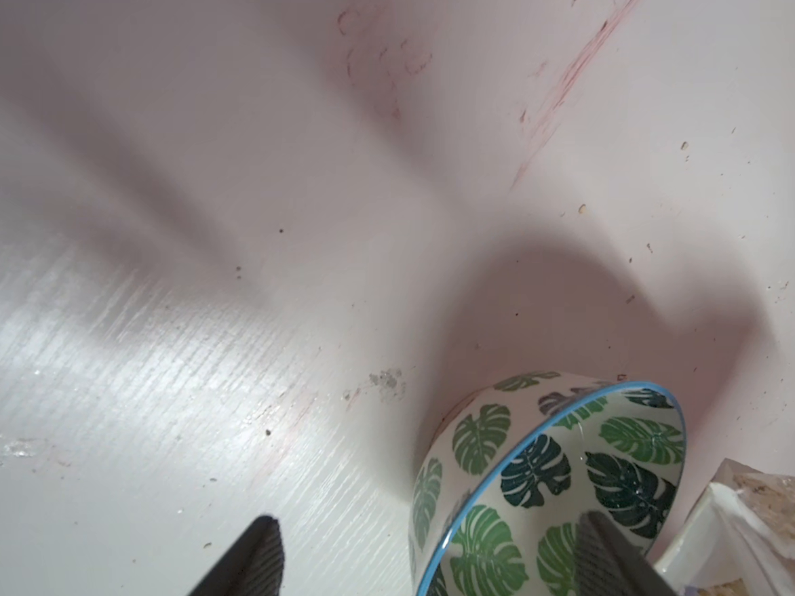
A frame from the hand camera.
- How far must the arm move sideways so the gripper is aligned with the monstera bowl at pixel x=547, y=470? [inches] A rough figure will do.
= 2 right
- How far should I advance the hand so its fingertips are level with the monstera bowl at pixel x=547, y=470? [inches] A rough figure will do. Leave out the unit.
= 3
